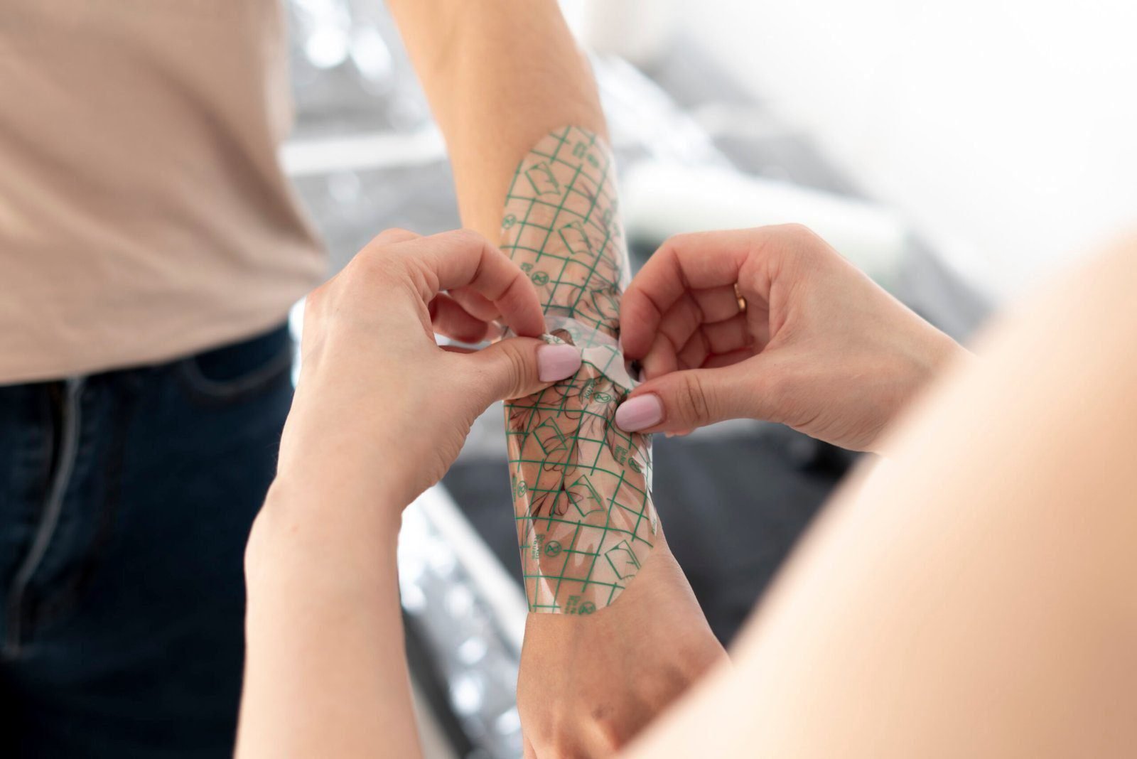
(1) wondering how long the transparent adhesive film is
Solution: about 180 mm
